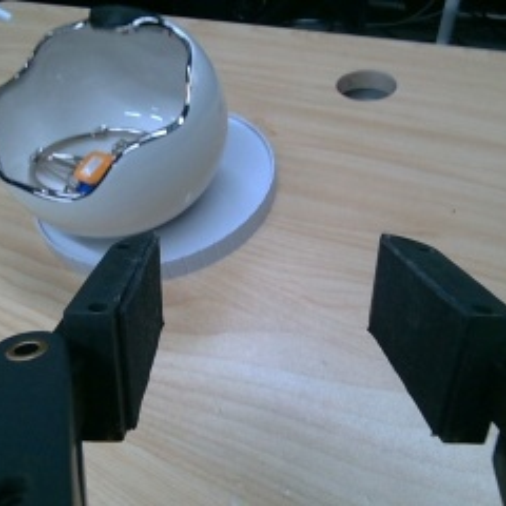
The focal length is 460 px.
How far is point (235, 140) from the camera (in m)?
0.334
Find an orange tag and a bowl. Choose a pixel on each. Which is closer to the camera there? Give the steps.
Orange tag: pixel (85, 169), depth ≈ 28.6 cm
Bowl: pixel (106, 119), depth ≈ 31.6 cm
Comparison: 28.6 < 31.6
Answer: orange tag
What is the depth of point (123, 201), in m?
0.228
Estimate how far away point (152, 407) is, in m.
0.223
